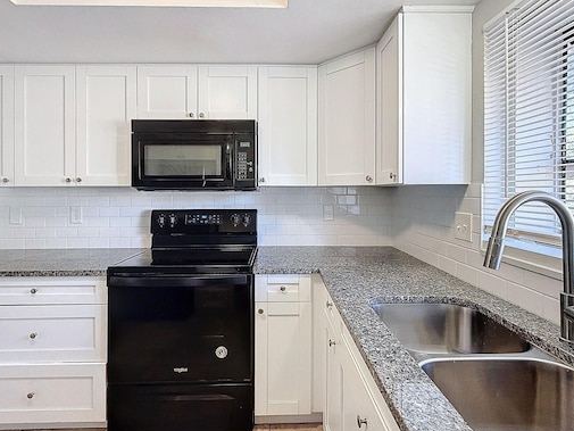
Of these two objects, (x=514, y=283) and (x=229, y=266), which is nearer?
(x=514, y=283)

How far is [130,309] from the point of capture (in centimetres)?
192

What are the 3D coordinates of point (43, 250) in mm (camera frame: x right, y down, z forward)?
(-1666, 238, 2518)

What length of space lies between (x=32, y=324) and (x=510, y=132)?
2413 millimetres

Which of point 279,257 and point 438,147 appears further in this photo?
point 279,257

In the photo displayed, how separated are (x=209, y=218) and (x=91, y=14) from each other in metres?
1.34

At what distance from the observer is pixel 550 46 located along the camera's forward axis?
1168mm

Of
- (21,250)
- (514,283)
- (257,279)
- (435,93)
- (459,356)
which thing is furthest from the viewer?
(21,250)

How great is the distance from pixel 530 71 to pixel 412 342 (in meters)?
1.06

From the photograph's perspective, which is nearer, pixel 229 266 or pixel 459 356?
pixel 459 356

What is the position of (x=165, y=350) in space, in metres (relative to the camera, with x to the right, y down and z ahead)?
(-0.63, 0.70, 1.93)

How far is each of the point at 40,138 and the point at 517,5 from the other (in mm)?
2591

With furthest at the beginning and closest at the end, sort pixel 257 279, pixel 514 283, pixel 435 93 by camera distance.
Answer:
pixel 257 279, pixel 435 93, pixel 514 283

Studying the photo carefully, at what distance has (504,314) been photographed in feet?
4.08

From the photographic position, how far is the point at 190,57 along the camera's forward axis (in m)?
2.18

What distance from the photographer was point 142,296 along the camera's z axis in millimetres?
1914

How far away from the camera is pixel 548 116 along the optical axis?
1.23 metres

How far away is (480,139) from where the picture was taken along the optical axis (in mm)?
1582

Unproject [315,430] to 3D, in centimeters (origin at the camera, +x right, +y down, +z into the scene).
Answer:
(15, 115, 205)

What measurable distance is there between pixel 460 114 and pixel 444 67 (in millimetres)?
221

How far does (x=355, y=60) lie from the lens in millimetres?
2117

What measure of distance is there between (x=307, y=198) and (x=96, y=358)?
62.8 inches

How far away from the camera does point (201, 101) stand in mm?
2300
